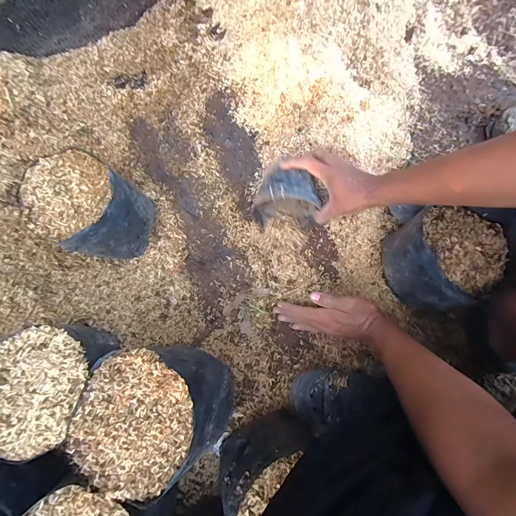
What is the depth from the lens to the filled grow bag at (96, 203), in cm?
53.2
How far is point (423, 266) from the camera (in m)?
0.418
